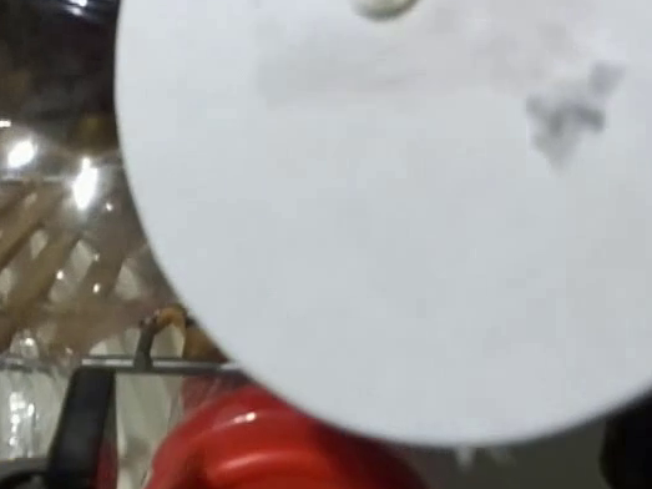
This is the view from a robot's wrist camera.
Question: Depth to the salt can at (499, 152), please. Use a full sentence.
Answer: Seen from the camera, the salt can at (499, 152) lies at a depth of 94 millimeters.

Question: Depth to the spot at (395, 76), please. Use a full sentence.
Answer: Seen from the camera, the spot at (395, 76) lies at a depth of 98 millimeters.

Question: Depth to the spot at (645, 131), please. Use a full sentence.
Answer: Seen from the camera, the spot at (645, 131) lies at a depth of 88 millimeters.

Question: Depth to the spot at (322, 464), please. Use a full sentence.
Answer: Seen from the camera, the spot at (322, 464) lies at a depth of 172 millimeters.

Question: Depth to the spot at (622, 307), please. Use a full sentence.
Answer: Seen from the camera, the spot at (622, 307) lies at a depth of 91 millimeters.

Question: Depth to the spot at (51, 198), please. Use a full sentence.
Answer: Seen from the camera, the spot at (51, 198) lies at a depth of 180 millimeters.

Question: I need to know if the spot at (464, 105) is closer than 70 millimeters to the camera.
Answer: no

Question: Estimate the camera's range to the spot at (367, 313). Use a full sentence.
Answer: The spot at (367, 313) has a depth from the camera of 105 millimeters.

